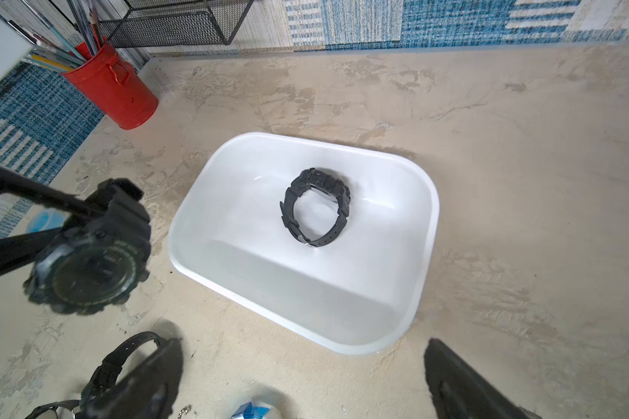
Aligning the claw with the black watch at (x=314, y=178) in the gripper's own frame takes 0.3 inches right and 0.2 inches up.
The approach depth from the fingertips to the black watch at (x=314, y=178) is about 7.6 inches.
